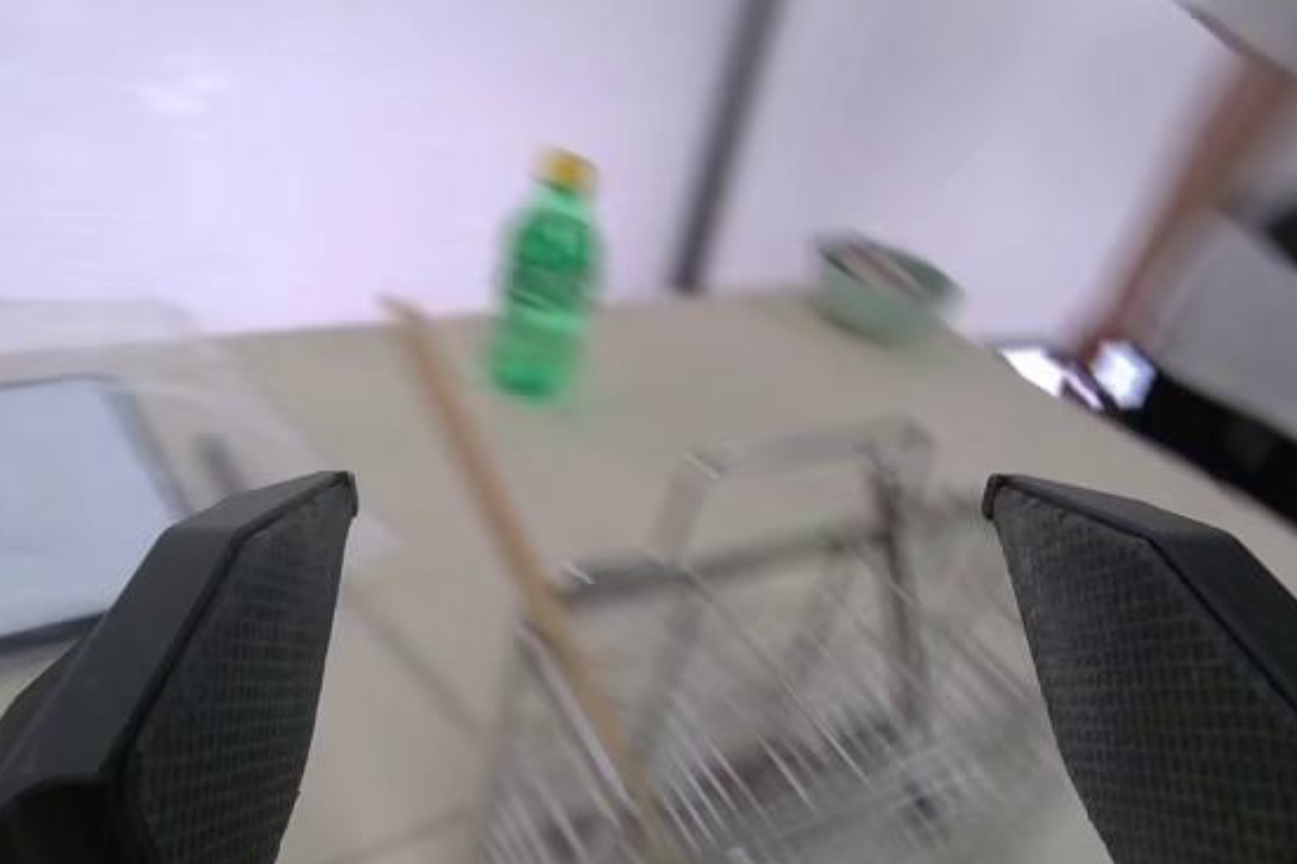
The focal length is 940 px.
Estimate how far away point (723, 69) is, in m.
0.874
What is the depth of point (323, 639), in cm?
9.4
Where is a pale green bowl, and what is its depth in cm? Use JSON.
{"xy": [888, 286], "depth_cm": 83.2}
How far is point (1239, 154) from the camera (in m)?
0.836
